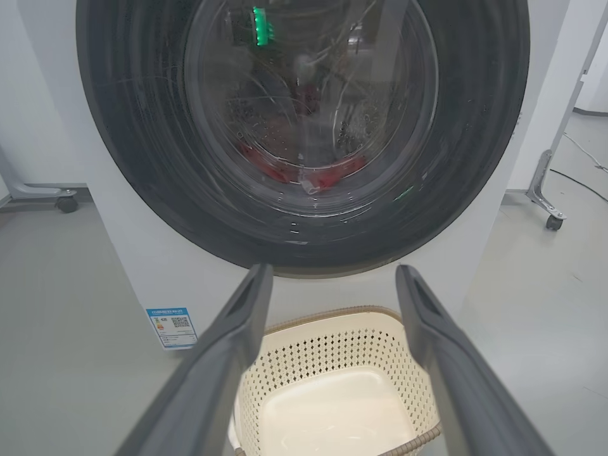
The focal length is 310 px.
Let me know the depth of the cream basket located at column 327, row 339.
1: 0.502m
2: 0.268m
1

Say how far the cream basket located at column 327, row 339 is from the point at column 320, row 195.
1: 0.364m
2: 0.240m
2

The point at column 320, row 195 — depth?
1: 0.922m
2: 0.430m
2

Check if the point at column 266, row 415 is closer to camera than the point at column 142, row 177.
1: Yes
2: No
2

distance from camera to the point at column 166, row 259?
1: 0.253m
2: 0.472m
2

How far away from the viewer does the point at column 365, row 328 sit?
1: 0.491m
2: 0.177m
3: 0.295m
1

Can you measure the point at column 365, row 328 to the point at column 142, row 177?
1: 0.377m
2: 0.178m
1

